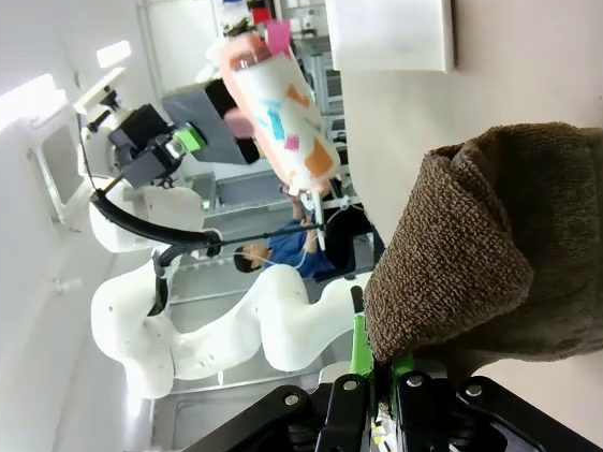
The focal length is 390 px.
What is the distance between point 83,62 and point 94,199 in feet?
11.545

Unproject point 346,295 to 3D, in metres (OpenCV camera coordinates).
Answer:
(0.089, 0.140, 0.773)

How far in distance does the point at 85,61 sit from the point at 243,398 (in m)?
3.408

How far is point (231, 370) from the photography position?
11.061 ft

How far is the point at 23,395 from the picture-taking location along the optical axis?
1.607 m

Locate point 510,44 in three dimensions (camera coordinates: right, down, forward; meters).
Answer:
(0.138, -0.120, 0.215)

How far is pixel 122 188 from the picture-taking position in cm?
44.9

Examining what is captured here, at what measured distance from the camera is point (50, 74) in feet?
8.087

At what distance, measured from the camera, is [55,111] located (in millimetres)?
2494

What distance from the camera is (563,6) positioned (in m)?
0.153

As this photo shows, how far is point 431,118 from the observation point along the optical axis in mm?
374

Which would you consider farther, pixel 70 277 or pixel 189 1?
pixel 189 1

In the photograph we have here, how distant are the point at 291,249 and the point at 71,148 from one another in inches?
76.20

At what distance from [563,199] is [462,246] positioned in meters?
0.056

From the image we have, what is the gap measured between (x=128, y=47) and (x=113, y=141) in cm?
475.8

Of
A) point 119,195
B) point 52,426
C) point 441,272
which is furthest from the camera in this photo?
point 52,426

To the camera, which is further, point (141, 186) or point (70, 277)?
point (70, 277)

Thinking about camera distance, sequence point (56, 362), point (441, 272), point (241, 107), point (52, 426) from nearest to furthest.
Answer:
point (441, 272), point (241, 107), point (52, 426), point (56, 362)

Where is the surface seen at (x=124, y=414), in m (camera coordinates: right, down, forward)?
(-1.422, 1.519, 2.681)

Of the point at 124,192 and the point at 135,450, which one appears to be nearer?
the point at 124,192

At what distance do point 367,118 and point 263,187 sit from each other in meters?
5.144

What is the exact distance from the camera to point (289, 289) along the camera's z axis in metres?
0.794

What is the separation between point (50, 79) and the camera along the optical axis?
2.466 metres
